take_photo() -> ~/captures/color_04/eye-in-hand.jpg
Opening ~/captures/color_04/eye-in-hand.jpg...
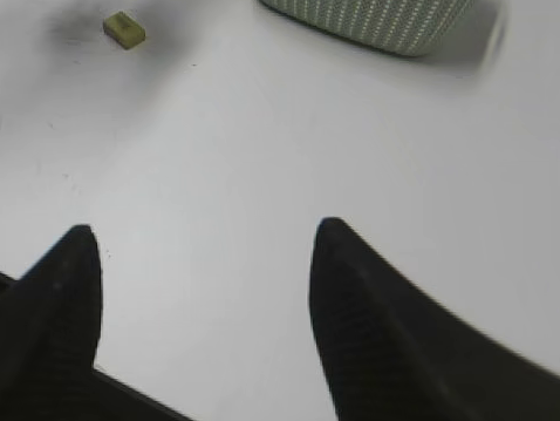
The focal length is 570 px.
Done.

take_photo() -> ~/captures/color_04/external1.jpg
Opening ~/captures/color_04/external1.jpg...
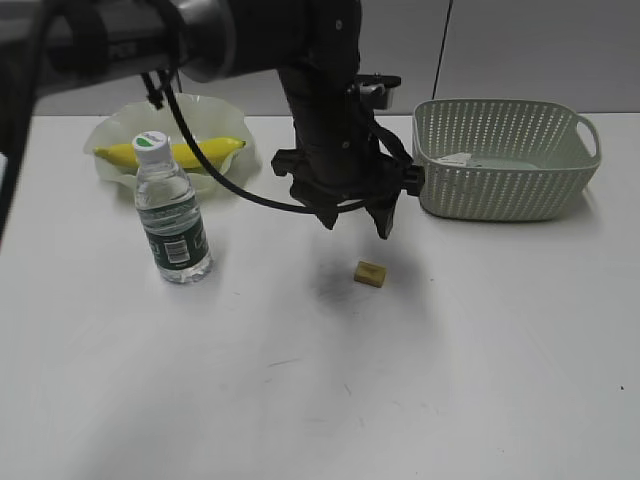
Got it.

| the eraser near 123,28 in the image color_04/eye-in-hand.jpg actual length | 1.4 in. |
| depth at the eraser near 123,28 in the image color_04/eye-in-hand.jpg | 19.0 in. |
